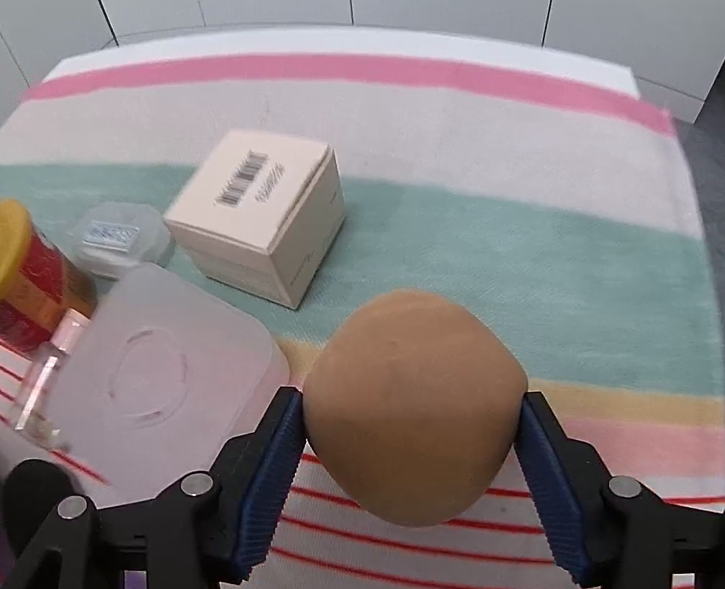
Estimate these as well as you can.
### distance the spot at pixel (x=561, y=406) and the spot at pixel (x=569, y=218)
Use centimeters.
8.9 cm

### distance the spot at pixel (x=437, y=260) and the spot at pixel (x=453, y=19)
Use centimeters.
93.8 cm

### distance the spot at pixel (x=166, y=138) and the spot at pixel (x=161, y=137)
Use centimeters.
0.6 cm

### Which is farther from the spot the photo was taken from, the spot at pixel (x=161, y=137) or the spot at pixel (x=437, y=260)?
the spot at pixel (x=161, y=137)

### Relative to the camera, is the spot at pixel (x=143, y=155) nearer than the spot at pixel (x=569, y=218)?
no

